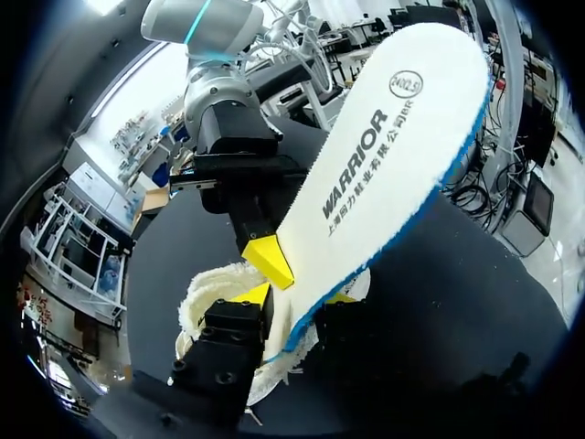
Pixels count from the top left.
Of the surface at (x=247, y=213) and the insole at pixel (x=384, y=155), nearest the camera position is the insole at pixel (x=384, y=155).
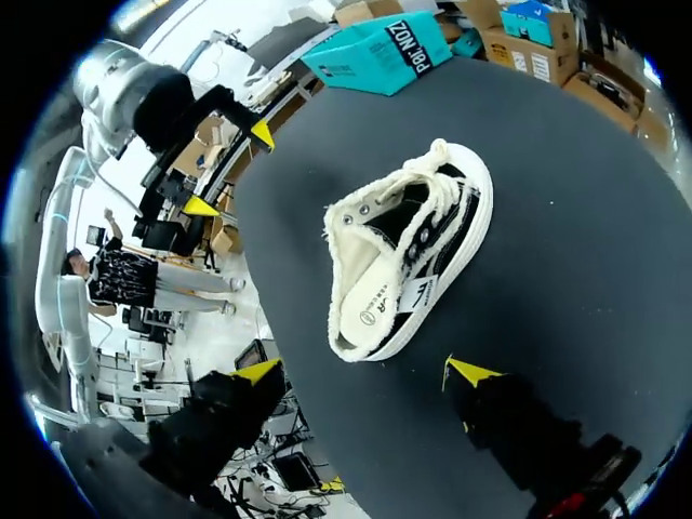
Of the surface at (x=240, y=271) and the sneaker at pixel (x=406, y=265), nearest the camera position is the sneaker at pixel (x=406, y=265).
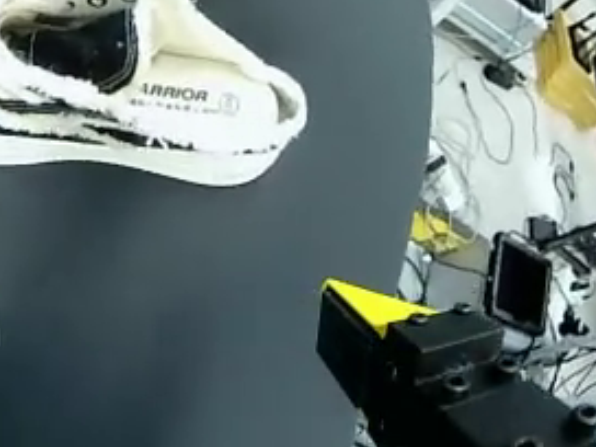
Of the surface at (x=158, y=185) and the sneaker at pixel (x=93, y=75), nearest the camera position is the sneaker at pixel (x=93, y=75).
